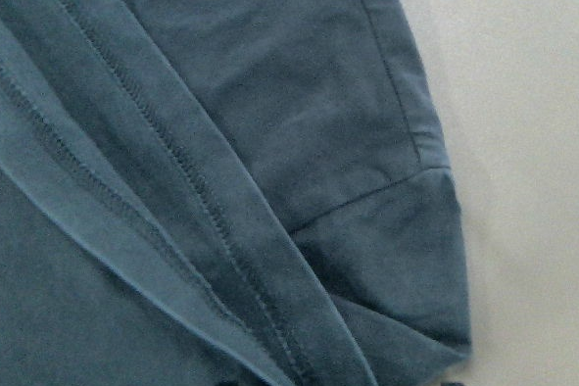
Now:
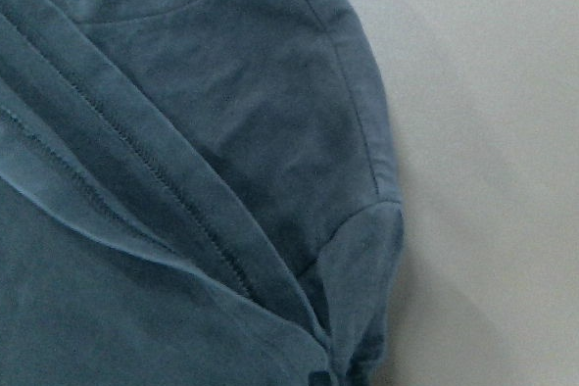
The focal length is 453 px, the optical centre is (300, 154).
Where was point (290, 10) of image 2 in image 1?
out of view
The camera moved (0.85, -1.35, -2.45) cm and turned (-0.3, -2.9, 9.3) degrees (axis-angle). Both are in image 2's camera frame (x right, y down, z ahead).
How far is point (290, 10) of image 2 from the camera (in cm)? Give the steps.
Same point in image 1: out of view, so can't triangulate
Depth ≈ 20.2 cm
